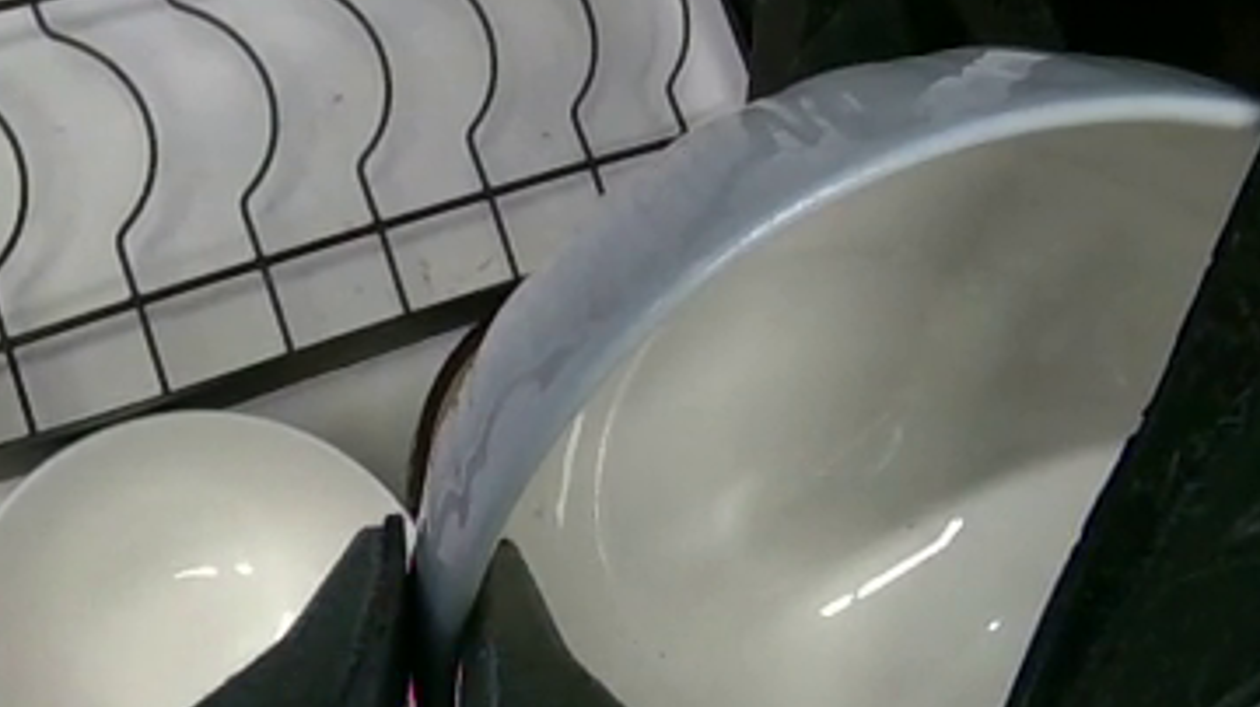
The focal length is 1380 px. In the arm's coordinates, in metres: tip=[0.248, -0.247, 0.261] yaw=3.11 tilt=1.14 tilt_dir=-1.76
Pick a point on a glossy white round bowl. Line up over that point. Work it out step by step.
Glossy white round bowl: pixel (855, 428)
Going straight down, the gripper lands at: (447, 563)
Gap right in the picture ~ 0.054 m
Gap up in the picture ~ 0.020 m
Picture right, in the arm's axes = (cos(yaw), sin(yaw)) = (cos(3.11), sin(3.11)) = (-1.000, 0.032)
Picture up, in the arm's axes = (-sin(yaw), cos(yaw)) = (-0.032, -1.000)
Move = gap right * picture right + gap up * picture up = 0.054 * (-1.000, 0.032) + 0.020 * (-0.032, -1.000) = (-0.055, -0.018) m
Target = tip + move = (0.248, -0.247) + (-0.055, -0.018) = (0.193, -0.265) m
Distance to move = sqrt((-0.055)**2 + (-0.018)**2) = 0.058 m
Already lined up (within 0.02 m)? 0.058 >= 0.02, so no
